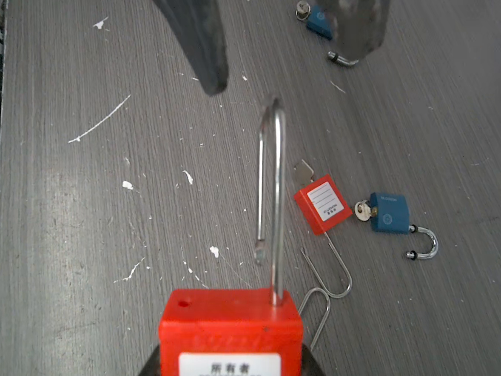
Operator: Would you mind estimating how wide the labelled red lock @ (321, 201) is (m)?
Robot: 0.042 m, roughly.
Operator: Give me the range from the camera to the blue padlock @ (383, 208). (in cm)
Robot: That's 29.8 cm.
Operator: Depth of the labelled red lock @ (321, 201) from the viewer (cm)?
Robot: The labelled red lock @ (321, 201) sits about 28.4 cm away.
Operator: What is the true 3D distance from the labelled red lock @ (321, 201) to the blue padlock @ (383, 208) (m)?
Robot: I get 0.071 m.
